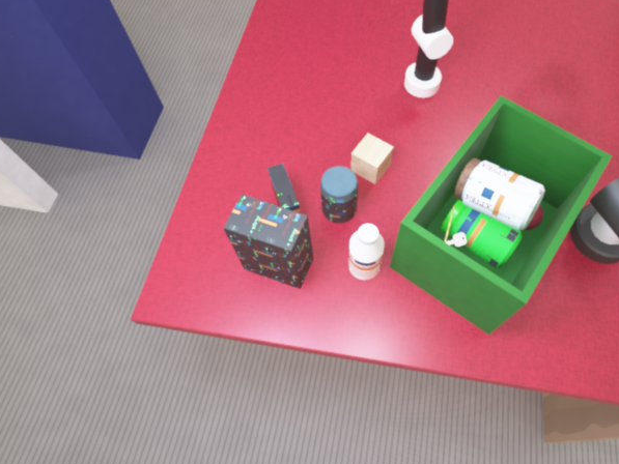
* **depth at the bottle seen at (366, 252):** 0.698m
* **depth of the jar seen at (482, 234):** 0.731m
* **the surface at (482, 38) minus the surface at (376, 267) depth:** 0.274m
